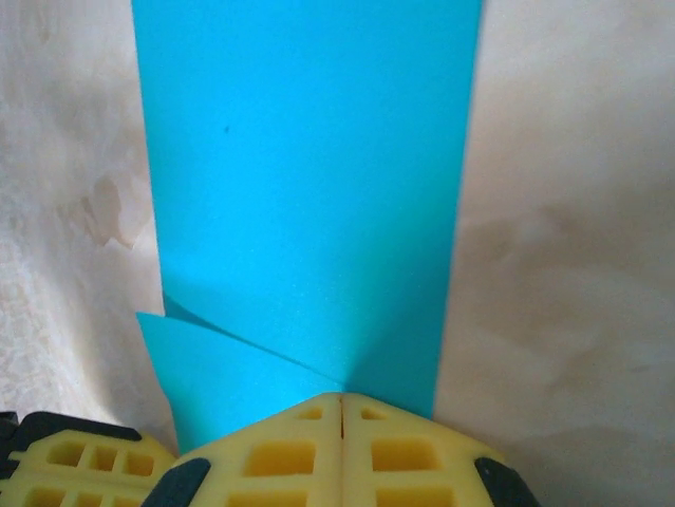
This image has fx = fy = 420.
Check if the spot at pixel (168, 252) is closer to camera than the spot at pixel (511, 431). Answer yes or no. no
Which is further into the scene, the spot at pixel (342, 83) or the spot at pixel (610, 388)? spot at pixel (342, 83)
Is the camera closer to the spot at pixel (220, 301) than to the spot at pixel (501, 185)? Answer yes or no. no
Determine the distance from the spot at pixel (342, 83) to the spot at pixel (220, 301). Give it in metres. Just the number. 0.071
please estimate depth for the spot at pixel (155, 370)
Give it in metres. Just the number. 0.160
